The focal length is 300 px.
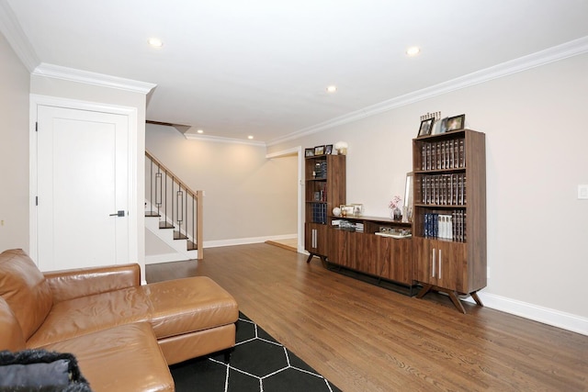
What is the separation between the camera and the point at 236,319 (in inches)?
86.4

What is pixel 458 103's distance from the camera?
358 centimetres

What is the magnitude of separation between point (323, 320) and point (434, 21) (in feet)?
9.01

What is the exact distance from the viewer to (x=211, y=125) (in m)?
5.91

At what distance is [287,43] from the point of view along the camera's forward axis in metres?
2.69

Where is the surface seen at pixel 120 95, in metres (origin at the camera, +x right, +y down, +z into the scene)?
(-2.09, -1.22, 3.65)

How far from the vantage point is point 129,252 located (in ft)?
12.1

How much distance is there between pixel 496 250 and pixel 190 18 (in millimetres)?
3676

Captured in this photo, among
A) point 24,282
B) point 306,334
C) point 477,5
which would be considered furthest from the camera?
point 306,334

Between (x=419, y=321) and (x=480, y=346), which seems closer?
(x=480, y=346)

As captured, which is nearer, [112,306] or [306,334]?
[112,306]

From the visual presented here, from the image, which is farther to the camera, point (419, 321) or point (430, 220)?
point (430, 220)

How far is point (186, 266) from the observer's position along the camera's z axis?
521 cm

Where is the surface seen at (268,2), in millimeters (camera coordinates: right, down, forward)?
(-177, -1359, 2119)

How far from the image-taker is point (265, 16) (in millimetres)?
2289

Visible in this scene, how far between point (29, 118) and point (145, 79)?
4.06ft

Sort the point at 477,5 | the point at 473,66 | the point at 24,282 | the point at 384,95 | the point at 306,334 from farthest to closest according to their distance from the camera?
the point at 384,95 → the point at 473,66 → the point at 306,334 → the point at 477,5 → the point at 24,282

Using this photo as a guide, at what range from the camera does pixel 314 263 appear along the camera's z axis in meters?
5.34

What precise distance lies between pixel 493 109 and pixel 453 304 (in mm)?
2176

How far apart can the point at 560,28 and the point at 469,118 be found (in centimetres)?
114

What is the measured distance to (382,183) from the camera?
179 inches

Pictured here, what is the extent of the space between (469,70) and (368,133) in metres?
1.72

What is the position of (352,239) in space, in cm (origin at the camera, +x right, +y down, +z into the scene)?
(85, 63, 443)
